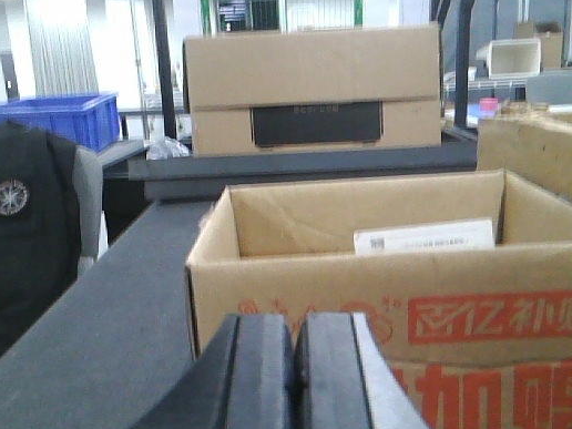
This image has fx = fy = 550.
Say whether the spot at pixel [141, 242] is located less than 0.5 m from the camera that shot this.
no
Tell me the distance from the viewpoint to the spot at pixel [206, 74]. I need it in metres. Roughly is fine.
From the viewpoint of this photo, the spot at pixel [206, 74] is 1.00 m away.
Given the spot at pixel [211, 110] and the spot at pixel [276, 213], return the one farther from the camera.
Comparing how far the spot at pixel [211, 110] and the spot at pixel [276, 213] are from the camera, the farther is the spot at pixel [211, 110].
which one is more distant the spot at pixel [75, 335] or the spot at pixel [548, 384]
Of the spot at pixel [75, 335] and the spot at pixel [548, 384], the camera is farther from the spot at pixel [75, 335].
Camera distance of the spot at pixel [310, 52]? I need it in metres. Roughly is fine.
From the viewpoint of this photo, the spot at pixel [310, 52] is 0.97 m away.
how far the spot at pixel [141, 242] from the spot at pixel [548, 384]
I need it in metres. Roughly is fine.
The distance of the spot at pixel [141, 242] from the spot at pixel [548, 384] is about 0.64 m.
